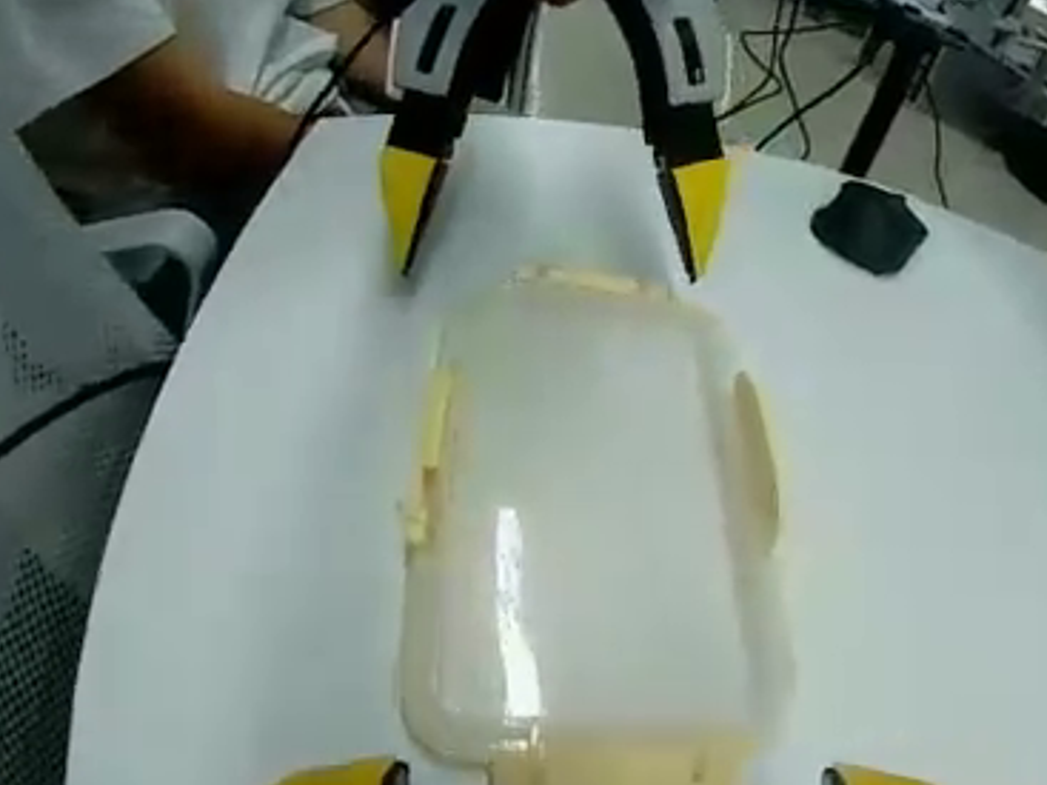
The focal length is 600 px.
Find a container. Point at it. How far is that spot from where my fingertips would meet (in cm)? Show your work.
Where the fingertips would meet: at (652, 720), depth ≈ 12.8 cm
Container: at (586, 535), depth ≈ 18.5 cm
Ahead = object depth - fingertip depth = 18.5 - 12.8 = 5.7 cm
Right of the fingertips ≈ -1.6 cm
Down from the fingertips ≈ -3.7 cm
Total distance = √(ahead² + right² + down²) = √(5.7² + (-1.6)² + (-3.7)²) = 7.0 cm
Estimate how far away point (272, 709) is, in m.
0.137
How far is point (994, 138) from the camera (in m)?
3.379
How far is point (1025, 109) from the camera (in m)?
3.076
